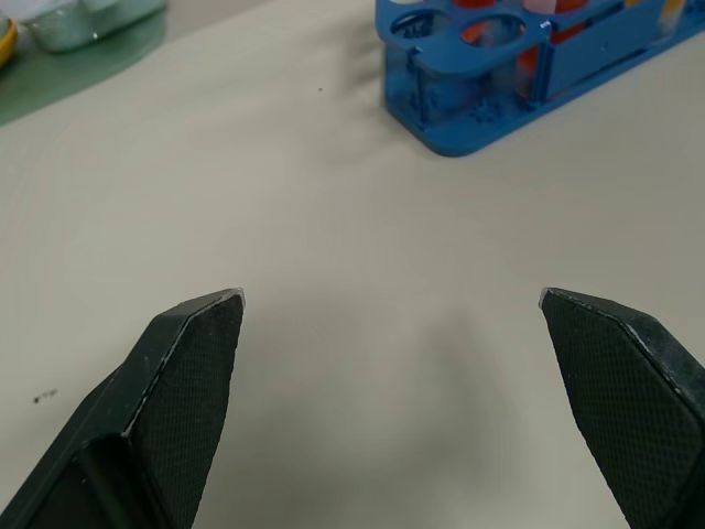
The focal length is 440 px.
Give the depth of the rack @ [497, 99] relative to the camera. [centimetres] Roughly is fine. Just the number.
23

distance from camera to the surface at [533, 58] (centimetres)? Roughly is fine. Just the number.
22

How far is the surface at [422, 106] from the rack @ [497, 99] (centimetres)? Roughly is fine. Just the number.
4

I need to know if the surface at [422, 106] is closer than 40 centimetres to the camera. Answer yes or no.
yes

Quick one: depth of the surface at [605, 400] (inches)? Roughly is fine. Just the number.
3

